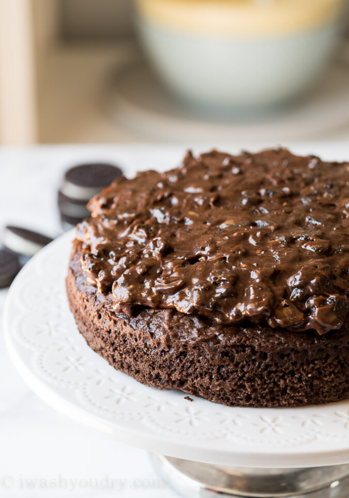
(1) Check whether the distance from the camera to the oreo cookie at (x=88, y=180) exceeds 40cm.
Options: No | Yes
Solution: Yes
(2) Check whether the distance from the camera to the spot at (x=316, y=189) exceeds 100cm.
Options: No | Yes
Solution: No
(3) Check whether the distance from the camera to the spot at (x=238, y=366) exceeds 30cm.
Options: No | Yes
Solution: Yes
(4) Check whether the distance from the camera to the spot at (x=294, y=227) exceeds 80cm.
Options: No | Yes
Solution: No
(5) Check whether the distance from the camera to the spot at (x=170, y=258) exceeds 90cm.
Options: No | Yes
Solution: No
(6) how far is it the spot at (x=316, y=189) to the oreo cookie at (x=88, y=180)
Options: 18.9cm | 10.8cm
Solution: 18.9cm
